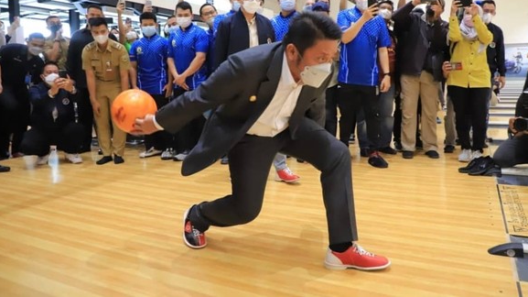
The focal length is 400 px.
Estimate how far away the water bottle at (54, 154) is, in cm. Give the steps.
Endpoints: (55, 145), (52, 166)
Physical size ≈ 23.7 cm
Size in pixels = √((55 − 52)² + (166 − 145)²) = 21 px
Distance from the camera = focal length × physical size / size in pixels = 400 × 23.7 / 21 = 451.4 cm
